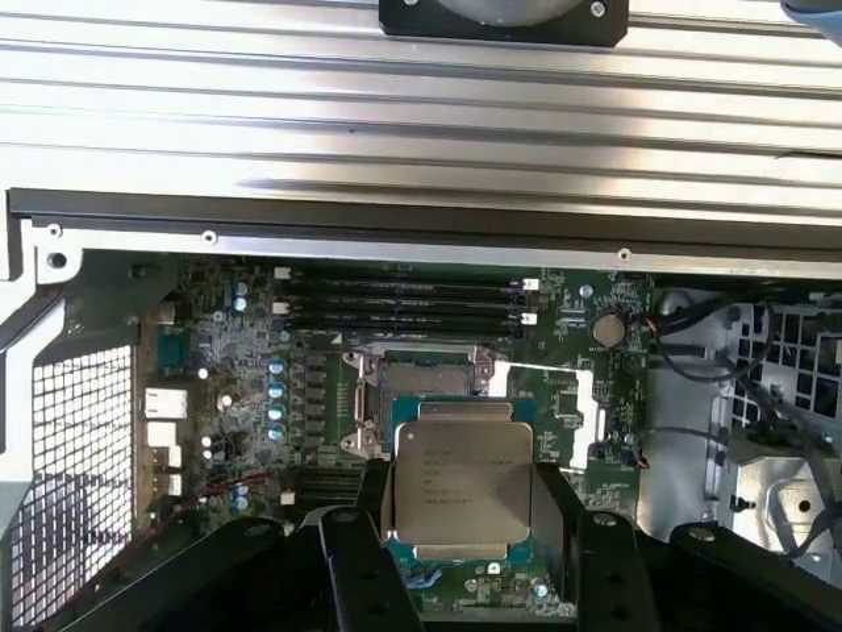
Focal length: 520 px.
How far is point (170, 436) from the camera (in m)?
0.296
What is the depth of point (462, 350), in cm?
32.4
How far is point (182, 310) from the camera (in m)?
0.309
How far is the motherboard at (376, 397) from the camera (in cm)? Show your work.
True size ≈ 28.3 cm
Edges: (189, 392), (643, 406)
Size in pixels = √((643 − 189)² + (406 − 392)²) = 454 px
Distance from the camera = focal length × true size / size in pixels = 520 × 28.3 / 454 = 32.4 cm
